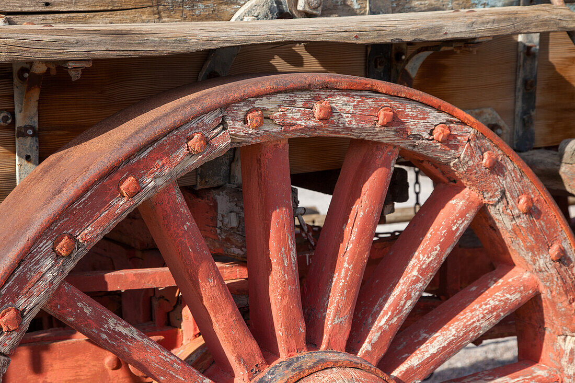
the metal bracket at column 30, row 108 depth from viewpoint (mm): 2051
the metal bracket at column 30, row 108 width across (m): 0.058
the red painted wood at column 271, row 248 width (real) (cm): 11.3
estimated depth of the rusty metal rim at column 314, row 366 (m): 2.043
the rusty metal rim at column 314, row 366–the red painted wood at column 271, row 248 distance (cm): 30.1
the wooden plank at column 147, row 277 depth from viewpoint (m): 2.261
